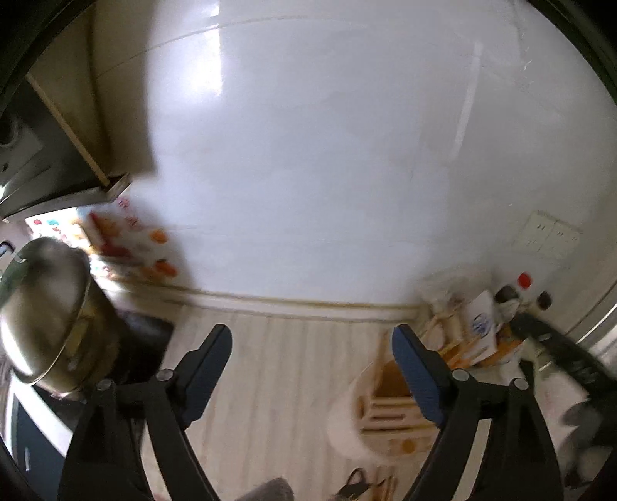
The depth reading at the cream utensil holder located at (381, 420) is 204 millimeters.
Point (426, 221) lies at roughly 320 millimeters from the camera.
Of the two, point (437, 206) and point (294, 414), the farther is point (294, 414).
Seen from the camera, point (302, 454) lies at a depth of 313 millimeters.
